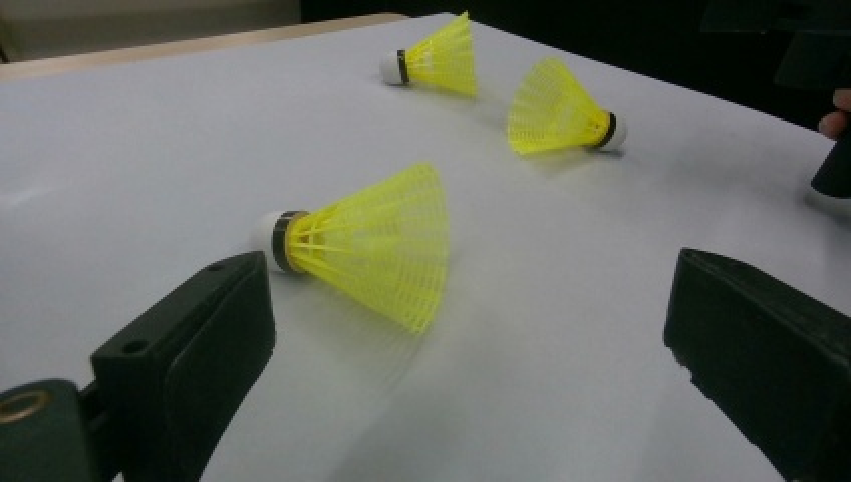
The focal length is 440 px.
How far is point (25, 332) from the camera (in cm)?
15.8
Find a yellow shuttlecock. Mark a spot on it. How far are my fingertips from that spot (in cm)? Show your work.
Where the fingertips would meet: pixel (463, 269), depth ≈ 11.4 cm
Yellow shuttlecock: pixel (436, 65), depth ≈ 35.6 cm
Forward = object depth − fingertip depth = 35.6 − 11.4 = 24.2 cm
Right of the fingertips ≈ -0.1 cm
Down from the fingertips ≈ -15.1 cm
Total distance = √(forward² + right² + down²) = √(24.2² + (-0.1)² + (-15.1)²) = 28.5 cm
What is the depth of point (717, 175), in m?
0.315
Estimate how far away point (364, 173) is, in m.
0.266
